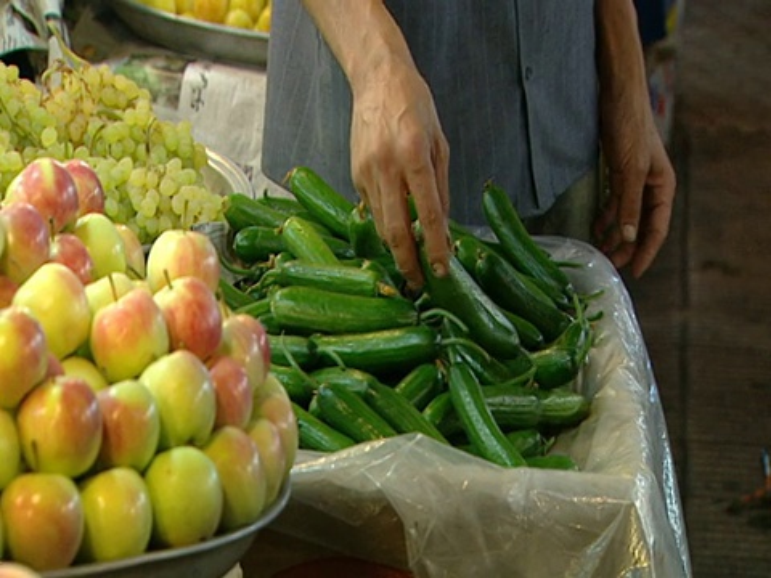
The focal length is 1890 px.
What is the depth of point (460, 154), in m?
2.123
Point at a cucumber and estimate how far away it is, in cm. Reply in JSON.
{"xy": [338, 312], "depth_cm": 183.2}
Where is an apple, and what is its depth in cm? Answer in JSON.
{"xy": [238, 476], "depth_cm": 132.3}
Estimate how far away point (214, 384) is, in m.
1.335
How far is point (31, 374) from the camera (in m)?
1.269
